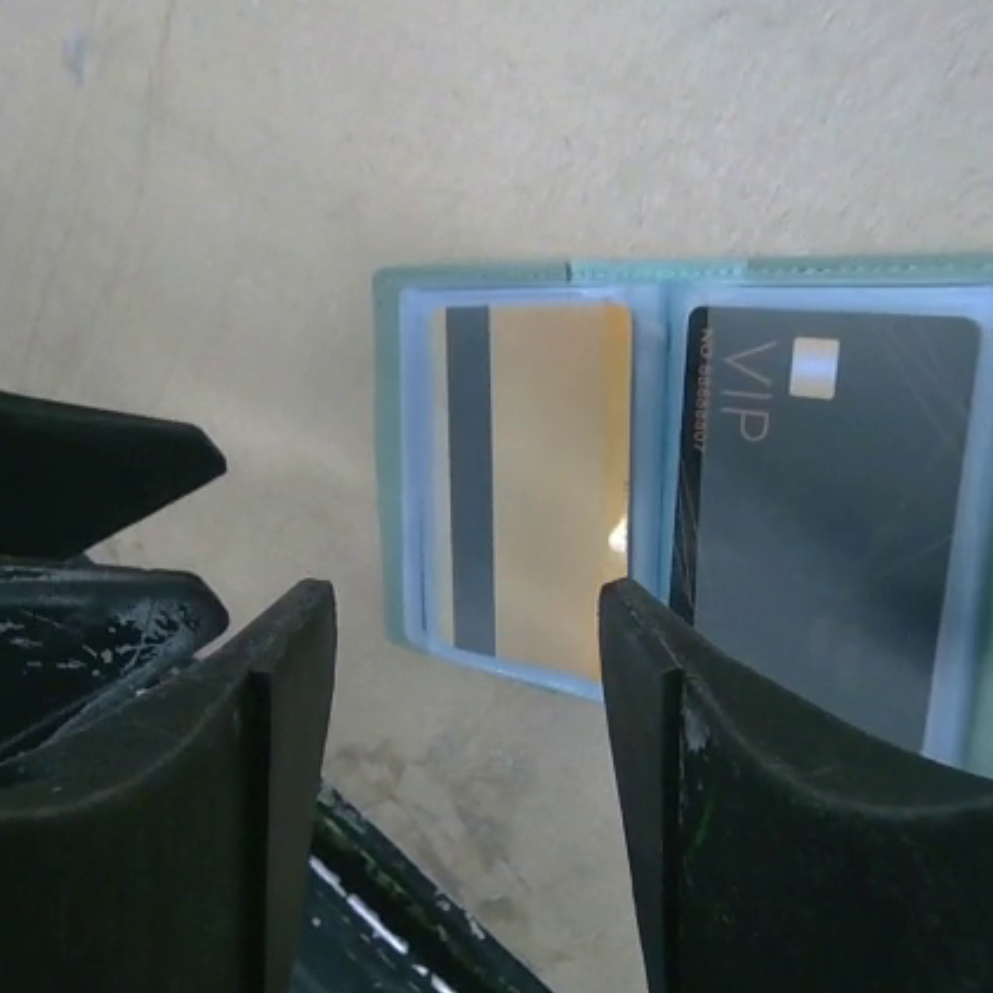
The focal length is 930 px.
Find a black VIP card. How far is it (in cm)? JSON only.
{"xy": [821, 456], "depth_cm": 17.4}
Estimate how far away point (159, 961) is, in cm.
6.8
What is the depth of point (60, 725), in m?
0.160
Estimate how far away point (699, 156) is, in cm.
19.0
